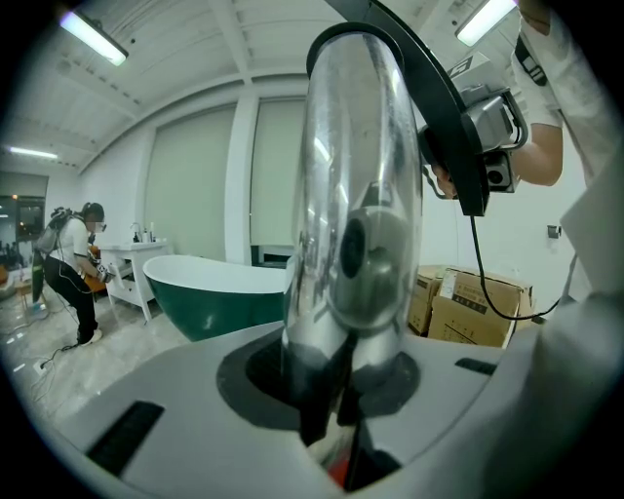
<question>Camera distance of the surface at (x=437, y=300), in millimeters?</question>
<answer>842 millimeters</answer>
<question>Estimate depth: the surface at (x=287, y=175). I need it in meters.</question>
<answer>1.468 meters</answer>
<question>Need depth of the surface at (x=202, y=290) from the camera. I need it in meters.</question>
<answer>0.713 meters</answer>
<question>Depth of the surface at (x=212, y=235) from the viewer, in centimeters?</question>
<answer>148.7 centimeters</answer>
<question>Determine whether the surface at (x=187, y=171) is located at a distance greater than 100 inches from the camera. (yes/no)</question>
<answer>no</answer>
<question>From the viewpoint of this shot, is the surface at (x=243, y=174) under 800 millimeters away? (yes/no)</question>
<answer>no</answer>
